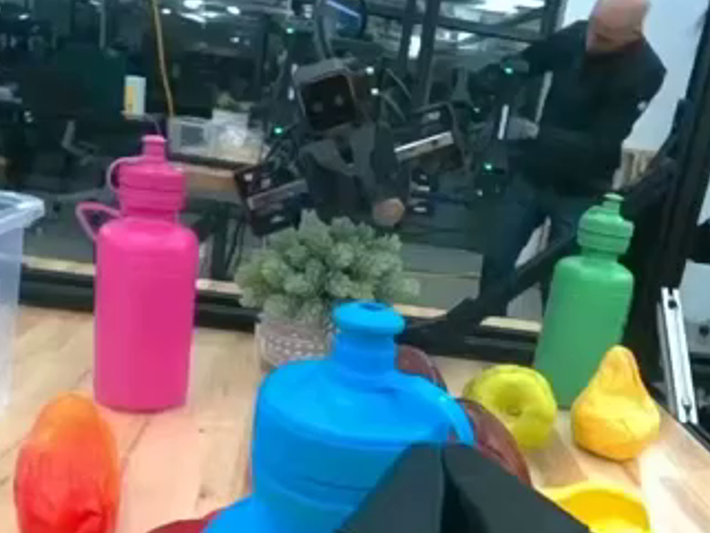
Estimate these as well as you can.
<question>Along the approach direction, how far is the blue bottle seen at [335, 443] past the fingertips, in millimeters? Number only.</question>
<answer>14</answer>
